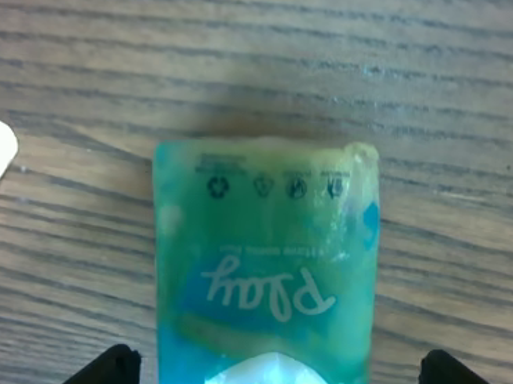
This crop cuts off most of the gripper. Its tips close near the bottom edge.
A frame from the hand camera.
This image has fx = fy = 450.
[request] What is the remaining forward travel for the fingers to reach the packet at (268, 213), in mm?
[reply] 15 mm
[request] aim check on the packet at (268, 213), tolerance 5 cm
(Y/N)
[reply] Y
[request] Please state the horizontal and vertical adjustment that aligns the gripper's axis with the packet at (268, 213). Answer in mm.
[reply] 5 mm to the left, then 30 mm up
